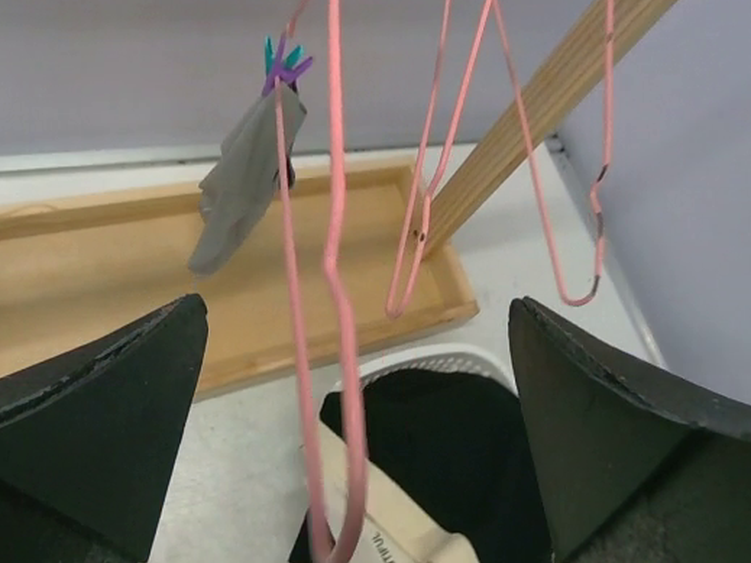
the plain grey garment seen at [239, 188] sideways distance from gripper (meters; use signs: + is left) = +0.120
